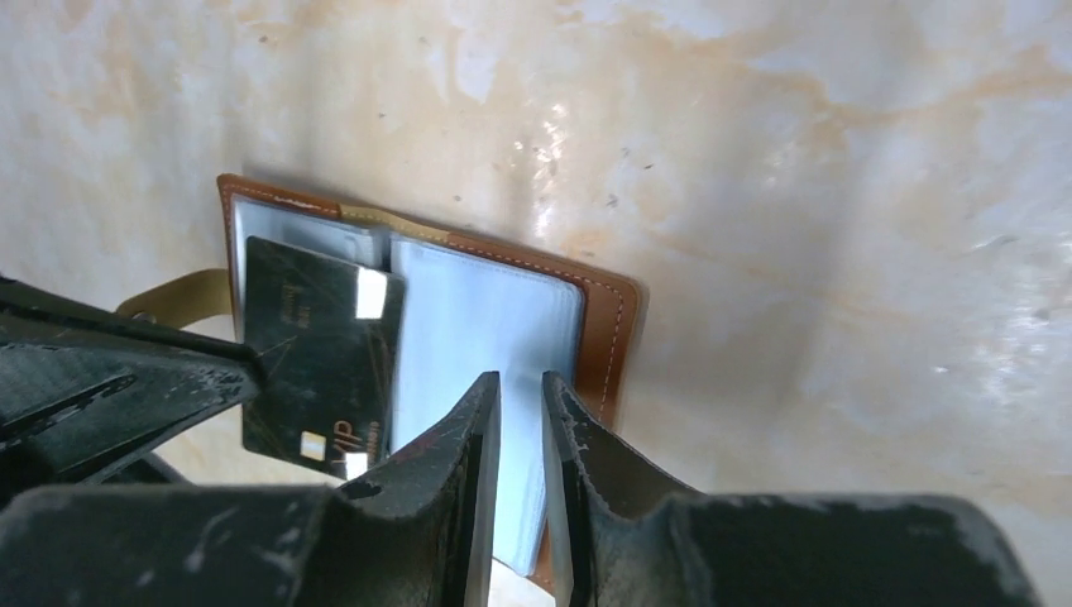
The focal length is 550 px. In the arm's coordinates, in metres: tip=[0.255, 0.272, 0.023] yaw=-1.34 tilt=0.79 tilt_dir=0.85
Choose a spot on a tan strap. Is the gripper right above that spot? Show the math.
Tan strap: at (187, 300)
Where the gripper would land: (534, 374)
Offset right in the image ~ -0.150 m
Offset up in the image ~ 0.005 m
Image right, in the arm's axes = (cos(yaw), sin(yaw)) = (cos(-1.34), sin(-1.34)) = (0.229, -0.973)
Image up, in the arm's axes = (-sin(yaw), cos(yaw)) = (0.973, 0.229)
Move = offset right * image right + offset up * image up = -0.150 * (0.229, -0.973) + 0.005 * (0.973, 0.229) = (-0.029, 0.147) m
New position = tip + move = (0.255, 0.272) + (-0.029, 0.147) = (0.226, 0.419) m
Length of the move = sqrt((-0.029)**2 + 0.147**2) = 0.150 m
Lined up (within 0.02 m)? 0.150 >= 0.02, so no
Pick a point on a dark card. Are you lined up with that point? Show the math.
Dark card: at (321, 316)
Where the gripper would land: (534, 374)
Offset right in the image ~ -0.072 m
Offset up in the image ~ 0.010 m
Image right, in the arm's axes = (cos(yaw), sin(yaw)) = (cos(-1.34), sin(-1.34)) = (0.229, -0.973)
Image up, in the arm's axes = (-sin(yaw), cos(yaw)) = (0.973, 0.229)
Move = offset right * image right + offset up * image up = -0.072 * (0.229, -0.973) + 0.010 * (0.973, 0.229) = (-0.007, 0.072) m
New position = tip + move = (0.255, 0.272) + (-0.007, 0.072) = (0.248, 0.344) m
Length of the move = sqrt((-0.007)**2 + 0.072**2) = 0.072 m
Lined up (within 0.02 m)? 0.072 >= 0.02, so no
